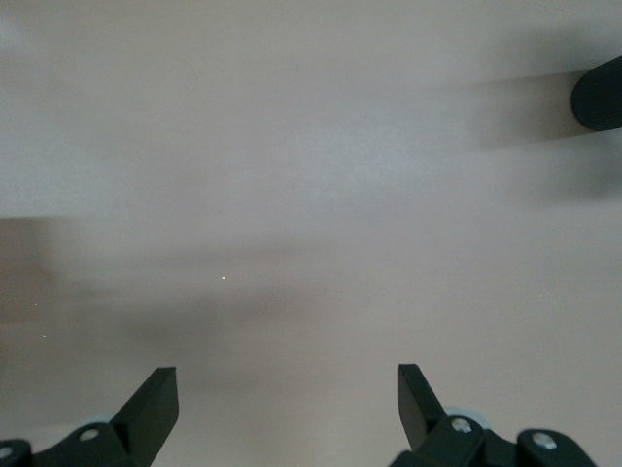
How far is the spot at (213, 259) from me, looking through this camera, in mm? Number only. 603
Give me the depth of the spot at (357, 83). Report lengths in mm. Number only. 573
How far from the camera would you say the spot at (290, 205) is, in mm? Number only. 593
